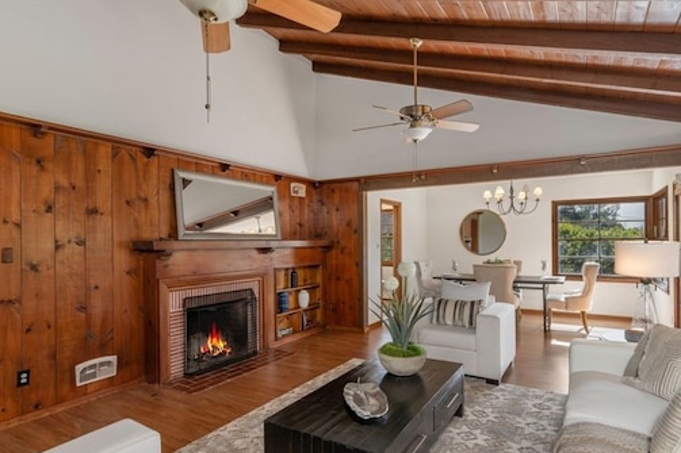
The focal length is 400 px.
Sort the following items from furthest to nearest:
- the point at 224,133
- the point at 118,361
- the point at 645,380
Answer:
the point at 224,133
the point at 118,361
the point at 645,380

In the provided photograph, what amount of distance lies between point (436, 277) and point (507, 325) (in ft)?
10.4

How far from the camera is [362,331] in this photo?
19.1 feet

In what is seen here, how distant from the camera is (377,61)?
4.54 meters

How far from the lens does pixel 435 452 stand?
8.05ft

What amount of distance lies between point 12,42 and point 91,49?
1.85 ft

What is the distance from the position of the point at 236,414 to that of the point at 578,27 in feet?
12.8

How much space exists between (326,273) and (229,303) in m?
1.98

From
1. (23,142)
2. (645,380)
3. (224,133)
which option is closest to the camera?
(645,380)

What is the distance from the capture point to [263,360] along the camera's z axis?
4.47 meters

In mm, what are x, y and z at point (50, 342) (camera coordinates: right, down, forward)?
(-2315, 935, 3180)

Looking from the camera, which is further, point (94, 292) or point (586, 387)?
point (94, 292)

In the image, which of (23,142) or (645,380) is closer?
(645,380)

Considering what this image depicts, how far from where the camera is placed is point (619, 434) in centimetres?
175

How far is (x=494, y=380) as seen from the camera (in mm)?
3607

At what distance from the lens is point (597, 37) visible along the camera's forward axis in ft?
9.53

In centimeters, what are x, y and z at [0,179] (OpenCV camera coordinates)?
(-248, -34, 294)

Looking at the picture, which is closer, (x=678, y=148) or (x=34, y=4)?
(x=34, y=4)

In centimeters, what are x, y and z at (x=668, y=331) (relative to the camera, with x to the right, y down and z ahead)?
(190, 61, 226)

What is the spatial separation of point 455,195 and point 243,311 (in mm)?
5003

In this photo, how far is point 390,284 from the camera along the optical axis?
2.77 m

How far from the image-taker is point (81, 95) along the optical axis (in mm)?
3400

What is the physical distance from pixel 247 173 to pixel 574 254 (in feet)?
18.6
